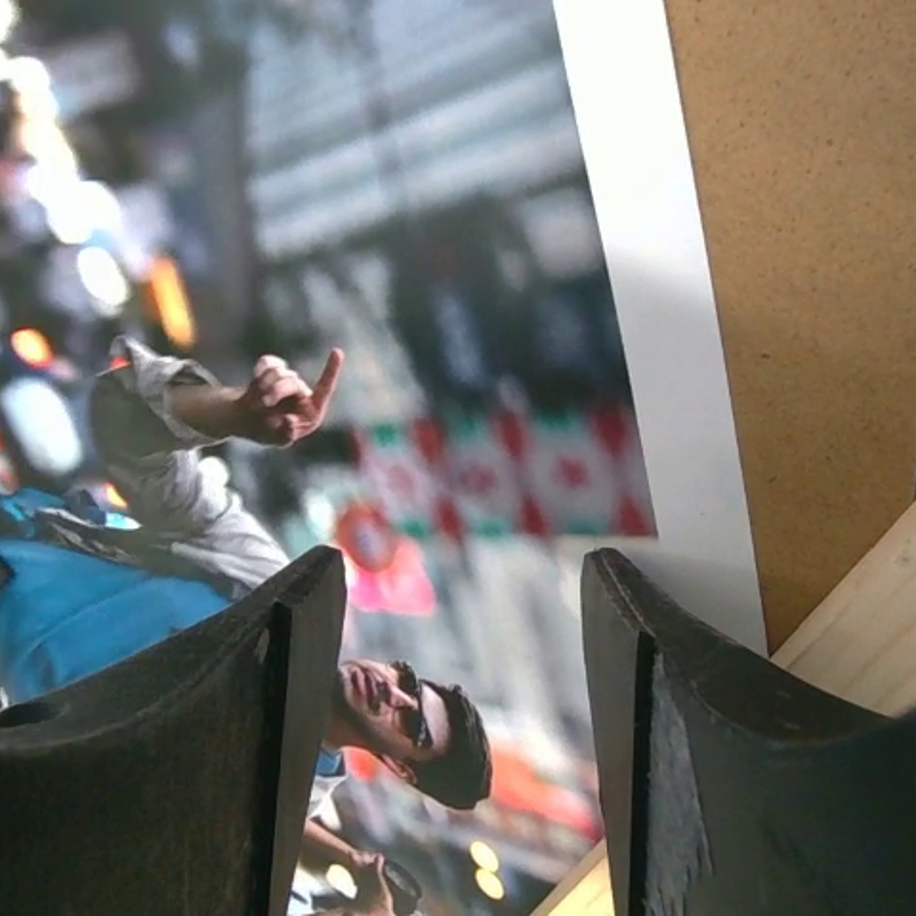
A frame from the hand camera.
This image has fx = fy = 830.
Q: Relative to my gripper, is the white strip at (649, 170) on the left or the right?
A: Right
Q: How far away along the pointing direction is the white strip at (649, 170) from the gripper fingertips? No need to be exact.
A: 1 in
